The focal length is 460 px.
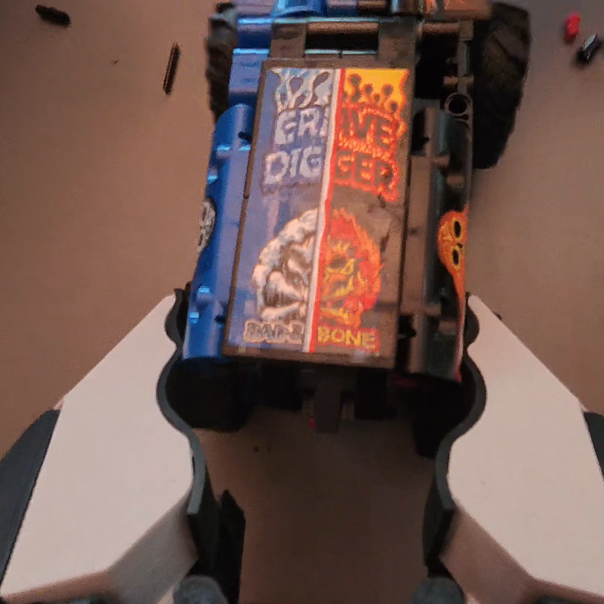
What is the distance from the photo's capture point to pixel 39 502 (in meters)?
0.070

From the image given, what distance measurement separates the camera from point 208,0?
0.248m

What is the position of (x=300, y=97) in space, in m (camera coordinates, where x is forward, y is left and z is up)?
(0.100, 0.000, 0.042)

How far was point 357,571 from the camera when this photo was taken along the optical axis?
17.1 cm

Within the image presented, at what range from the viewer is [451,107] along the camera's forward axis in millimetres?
119

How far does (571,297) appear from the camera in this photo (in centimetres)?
19.0

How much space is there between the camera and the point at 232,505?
0.597 feet

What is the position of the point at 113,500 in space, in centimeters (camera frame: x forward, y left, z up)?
(7.0, 2.9, -3.1)

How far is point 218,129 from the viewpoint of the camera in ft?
0.357

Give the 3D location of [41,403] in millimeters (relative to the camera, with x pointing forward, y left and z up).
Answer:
(203, 114, -46)

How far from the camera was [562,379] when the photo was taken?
18.1 centimetres

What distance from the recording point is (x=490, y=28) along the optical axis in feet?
0.481
